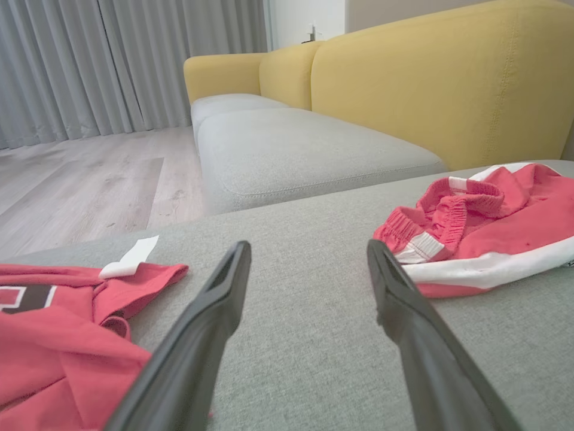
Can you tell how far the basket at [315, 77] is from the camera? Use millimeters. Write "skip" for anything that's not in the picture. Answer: skip
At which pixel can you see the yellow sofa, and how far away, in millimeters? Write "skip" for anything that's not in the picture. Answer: [452, 78], 682mm
